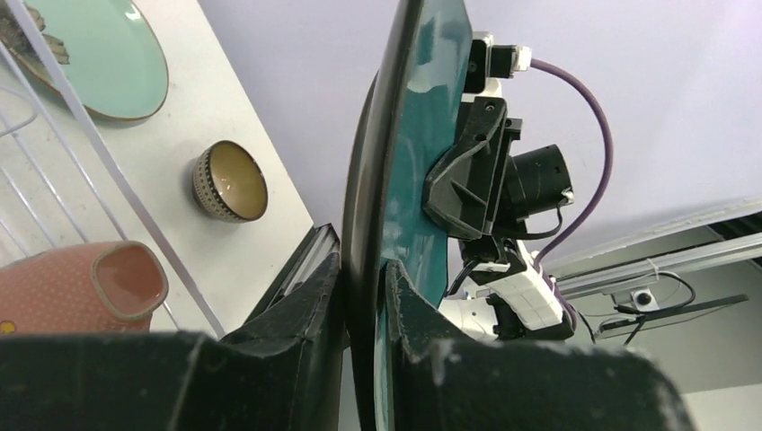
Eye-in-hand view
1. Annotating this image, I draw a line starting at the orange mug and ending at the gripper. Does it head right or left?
right
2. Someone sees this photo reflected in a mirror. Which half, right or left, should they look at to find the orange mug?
right
